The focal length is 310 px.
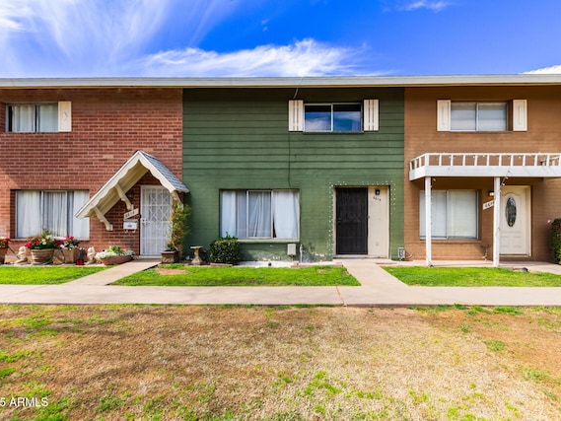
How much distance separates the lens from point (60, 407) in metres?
2.54

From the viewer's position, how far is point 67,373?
10.1ft

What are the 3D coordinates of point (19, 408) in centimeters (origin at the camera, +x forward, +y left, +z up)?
(257, 207, -158)

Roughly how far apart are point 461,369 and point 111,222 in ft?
34.4

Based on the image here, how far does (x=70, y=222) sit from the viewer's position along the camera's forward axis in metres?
10.7

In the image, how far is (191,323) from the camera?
4435mm

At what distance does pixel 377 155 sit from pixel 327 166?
1648 mm

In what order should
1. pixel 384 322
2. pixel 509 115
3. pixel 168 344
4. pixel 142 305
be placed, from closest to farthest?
pixel 168 344 < pixel 384 322 < pixel 142 305 < pixel 509 115

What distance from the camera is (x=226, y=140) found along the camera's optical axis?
10.3 m

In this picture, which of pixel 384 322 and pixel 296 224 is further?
pixel 296 224

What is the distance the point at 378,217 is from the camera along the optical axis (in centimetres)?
1013

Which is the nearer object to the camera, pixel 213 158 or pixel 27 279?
pixel 27 279

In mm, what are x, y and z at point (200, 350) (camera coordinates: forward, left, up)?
(3587, 904, -1595)

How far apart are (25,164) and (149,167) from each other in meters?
4.67

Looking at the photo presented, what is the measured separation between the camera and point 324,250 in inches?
395

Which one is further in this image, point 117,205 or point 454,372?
point 117,205

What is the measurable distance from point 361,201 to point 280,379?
26.2 ft

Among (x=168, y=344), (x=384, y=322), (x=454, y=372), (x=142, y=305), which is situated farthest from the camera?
(x=142, y=305)

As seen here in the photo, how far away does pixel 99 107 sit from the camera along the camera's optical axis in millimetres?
10476

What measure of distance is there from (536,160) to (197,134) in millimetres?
10301

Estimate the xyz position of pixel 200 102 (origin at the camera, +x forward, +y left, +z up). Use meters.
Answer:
(10.39, 2.62, 3.58)

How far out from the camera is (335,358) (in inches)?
132

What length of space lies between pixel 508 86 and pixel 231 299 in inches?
421
